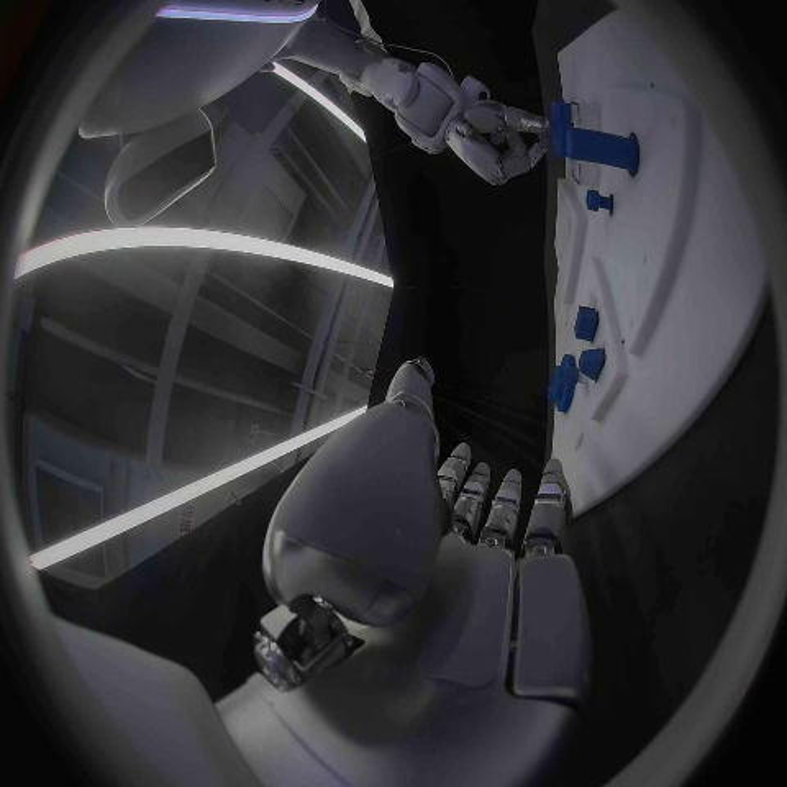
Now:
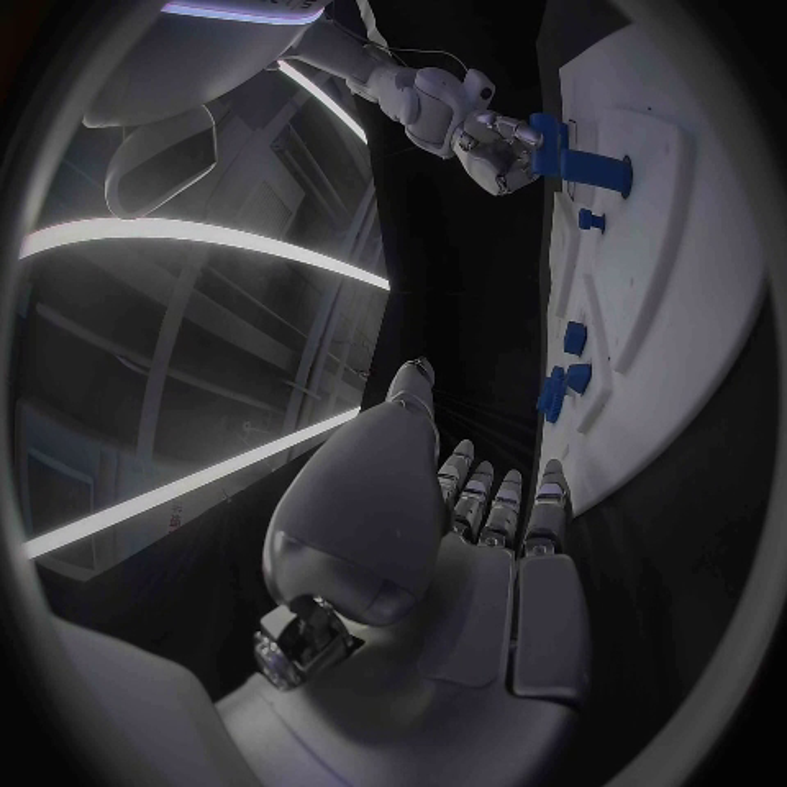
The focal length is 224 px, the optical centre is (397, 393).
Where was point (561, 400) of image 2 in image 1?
[573, 389]
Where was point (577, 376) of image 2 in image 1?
[590, 362]
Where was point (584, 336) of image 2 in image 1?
[596, 321]
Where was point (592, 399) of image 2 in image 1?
[607, 385]
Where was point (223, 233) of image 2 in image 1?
[225, 238]
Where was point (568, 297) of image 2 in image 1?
[576, 283]
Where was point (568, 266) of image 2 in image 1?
[575, 251]
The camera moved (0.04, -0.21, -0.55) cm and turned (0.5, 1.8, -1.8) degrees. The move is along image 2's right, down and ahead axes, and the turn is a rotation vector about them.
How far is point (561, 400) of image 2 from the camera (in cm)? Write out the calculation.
In image 1: (573, 389)
Lens distortion: too large to triangulate
Depth ≈ 18.0 cm
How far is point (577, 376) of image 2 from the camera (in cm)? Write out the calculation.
In image 1: (590, 362)
Lens distortion: too large to triangulate
Depth ≈ 11.2 cm
